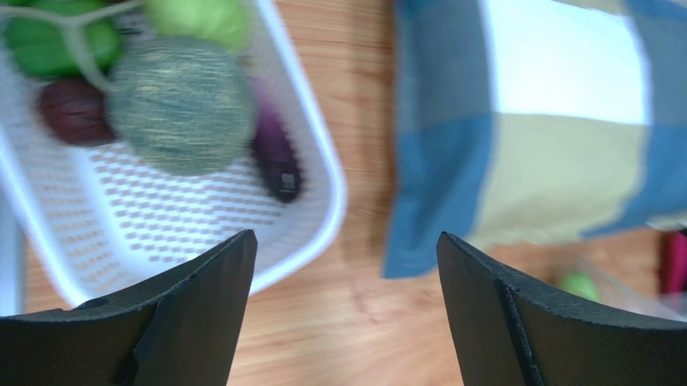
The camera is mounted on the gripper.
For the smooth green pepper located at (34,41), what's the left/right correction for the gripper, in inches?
left 10.3in
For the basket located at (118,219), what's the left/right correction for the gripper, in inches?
left 9.0in
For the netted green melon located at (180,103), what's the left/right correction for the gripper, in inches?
left 5.0in
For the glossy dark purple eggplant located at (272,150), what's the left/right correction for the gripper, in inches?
left 3.1in
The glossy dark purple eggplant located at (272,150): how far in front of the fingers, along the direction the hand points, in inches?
approximately 7.2in
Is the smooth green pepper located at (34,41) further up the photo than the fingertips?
yes
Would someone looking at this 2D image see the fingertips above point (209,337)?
yes
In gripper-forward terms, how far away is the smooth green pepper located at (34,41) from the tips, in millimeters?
approximately 198mm
